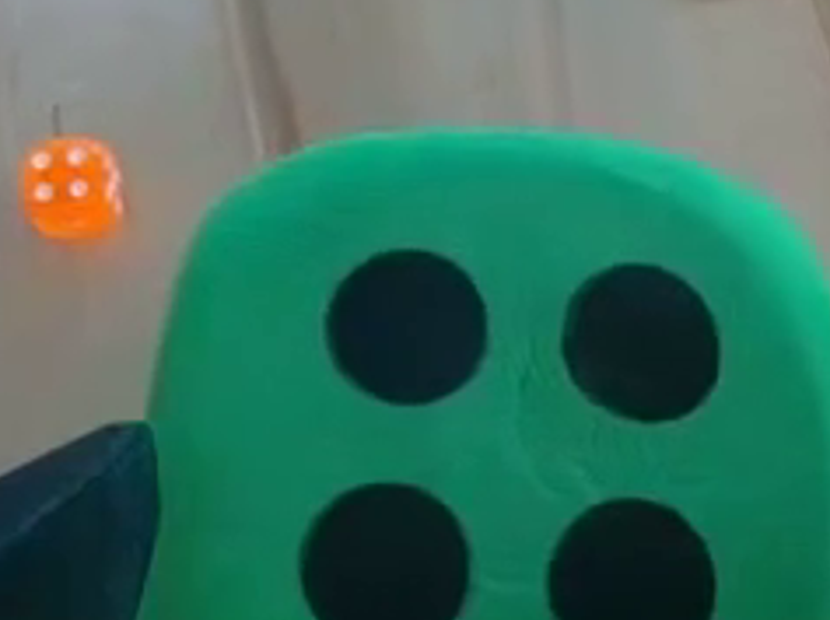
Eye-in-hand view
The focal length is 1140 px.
<question>What would you say the width of the orange die is? Reply in plain English.</question>
<answer>Width-wise, the orange die comes in at 16 millimetres.</answer>
